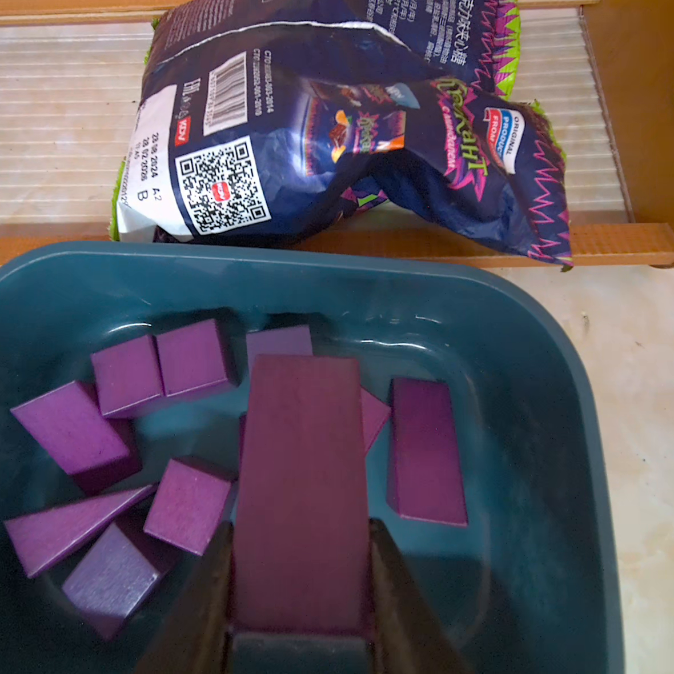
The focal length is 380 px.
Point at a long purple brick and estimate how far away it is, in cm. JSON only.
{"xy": [424, 471], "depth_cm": 17.3}
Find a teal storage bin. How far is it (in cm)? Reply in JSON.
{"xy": [515, 578], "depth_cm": 16.5}
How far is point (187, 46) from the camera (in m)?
0.19
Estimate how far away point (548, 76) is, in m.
0.25
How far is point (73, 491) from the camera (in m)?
0.19
